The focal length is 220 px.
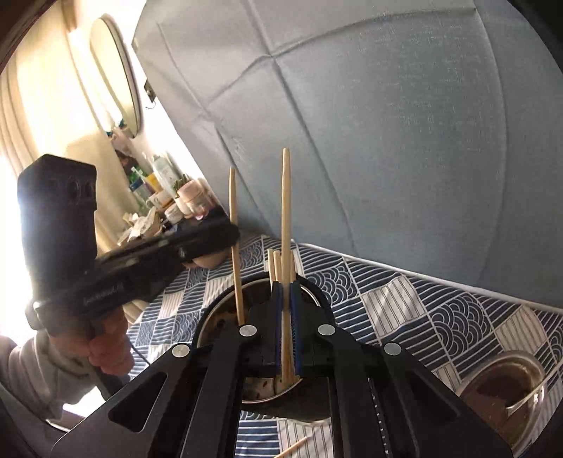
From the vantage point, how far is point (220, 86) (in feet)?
0.811

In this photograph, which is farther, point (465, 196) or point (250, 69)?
point (250, 69)

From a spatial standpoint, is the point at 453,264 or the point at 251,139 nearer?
the point at 453,264

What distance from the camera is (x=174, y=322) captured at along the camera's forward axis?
1.300 feet

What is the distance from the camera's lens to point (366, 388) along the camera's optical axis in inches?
1.93

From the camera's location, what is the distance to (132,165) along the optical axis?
2.923ft

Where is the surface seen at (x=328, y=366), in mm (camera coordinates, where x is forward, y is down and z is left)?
(66, 47, -17)

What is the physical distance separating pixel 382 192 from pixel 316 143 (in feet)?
0.299

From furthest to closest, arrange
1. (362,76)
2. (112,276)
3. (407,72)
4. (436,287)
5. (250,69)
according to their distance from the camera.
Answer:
(436,287) → (250,69) → (362,76) → (407,72) → (112,276)

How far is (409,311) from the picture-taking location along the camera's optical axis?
0.233m

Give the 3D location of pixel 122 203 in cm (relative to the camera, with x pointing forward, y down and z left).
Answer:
(86.3, -15.4, 79.4)

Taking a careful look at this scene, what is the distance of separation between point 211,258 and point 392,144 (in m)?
0.416

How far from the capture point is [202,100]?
29.6cm

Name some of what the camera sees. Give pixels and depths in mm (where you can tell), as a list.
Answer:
- holder [218,319]: 162 mm
- glass bowl [503,391]

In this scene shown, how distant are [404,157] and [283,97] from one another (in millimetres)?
143

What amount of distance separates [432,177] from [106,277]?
251 mm

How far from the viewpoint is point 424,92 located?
0.371ft

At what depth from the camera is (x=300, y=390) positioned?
9.4cm
